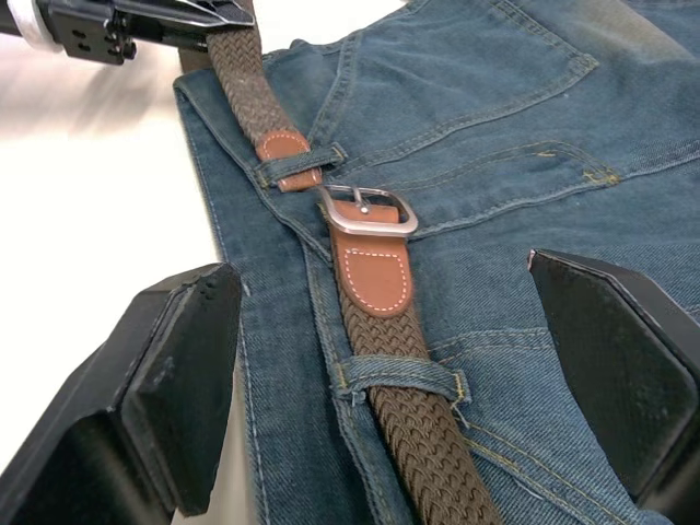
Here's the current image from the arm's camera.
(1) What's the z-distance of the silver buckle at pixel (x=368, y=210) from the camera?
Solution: 19.6 cm from the camera.
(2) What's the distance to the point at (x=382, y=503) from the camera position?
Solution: Close to 12.2 cm.
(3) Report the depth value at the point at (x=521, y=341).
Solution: Roughly 16.2 cm.
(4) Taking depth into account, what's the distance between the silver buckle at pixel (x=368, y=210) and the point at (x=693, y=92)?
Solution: About 21.7 cm apart.
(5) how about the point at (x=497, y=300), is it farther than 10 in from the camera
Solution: no
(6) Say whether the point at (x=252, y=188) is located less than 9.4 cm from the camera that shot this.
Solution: no
